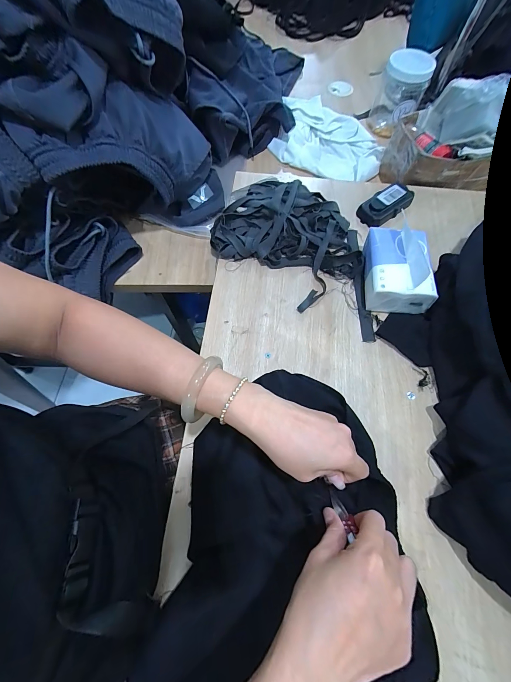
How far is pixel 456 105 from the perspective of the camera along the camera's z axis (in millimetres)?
512

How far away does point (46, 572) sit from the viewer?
21.8cm

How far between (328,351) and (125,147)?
410 millimetres

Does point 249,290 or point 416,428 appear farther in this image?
point 249,290

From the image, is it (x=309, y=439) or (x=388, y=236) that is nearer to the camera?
(x=309, y=439)

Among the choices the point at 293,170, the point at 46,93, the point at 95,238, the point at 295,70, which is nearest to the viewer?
the point at 46,93

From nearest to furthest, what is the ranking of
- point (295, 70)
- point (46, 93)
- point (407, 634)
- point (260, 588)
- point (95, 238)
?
1. point (407, 634)
2. point (260, 588)
3. point (46, 93)
4. point (95, 238)
5. point (295, 70)

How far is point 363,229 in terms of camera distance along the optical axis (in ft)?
1.67

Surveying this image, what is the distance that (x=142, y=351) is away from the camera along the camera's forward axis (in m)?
0.27

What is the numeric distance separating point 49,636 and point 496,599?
43.3cm

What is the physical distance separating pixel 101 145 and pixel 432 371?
56.1cm

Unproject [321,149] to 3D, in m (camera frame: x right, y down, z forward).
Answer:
(0.147, -0.423, 0.636)

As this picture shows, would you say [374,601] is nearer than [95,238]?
Yes

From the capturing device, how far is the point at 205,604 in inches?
11.25

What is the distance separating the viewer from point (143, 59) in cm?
39.2

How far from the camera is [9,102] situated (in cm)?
34.6

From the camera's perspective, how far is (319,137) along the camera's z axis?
2.076ft

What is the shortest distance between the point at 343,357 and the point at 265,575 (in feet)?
0.90

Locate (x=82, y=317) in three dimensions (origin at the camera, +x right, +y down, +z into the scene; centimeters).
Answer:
(-16.4, -2.2, 27.2)

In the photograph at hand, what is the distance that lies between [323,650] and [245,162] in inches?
29.51

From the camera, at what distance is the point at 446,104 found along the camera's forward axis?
524mm

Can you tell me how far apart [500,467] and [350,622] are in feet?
0.74

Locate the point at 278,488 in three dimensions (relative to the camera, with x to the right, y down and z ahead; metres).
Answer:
(0.026, 0.165, 0.321)
